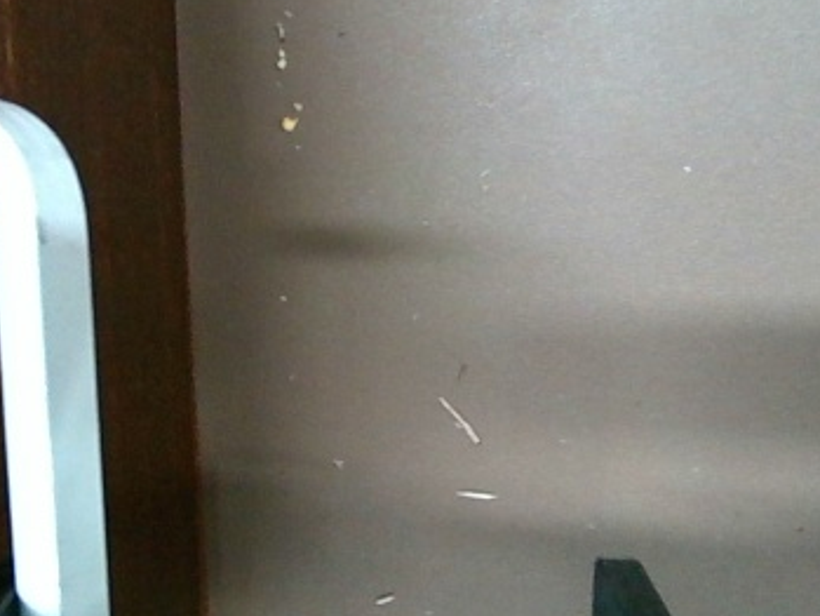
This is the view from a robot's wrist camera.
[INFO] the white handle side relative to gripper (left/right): left
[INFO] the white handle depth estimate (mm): 127
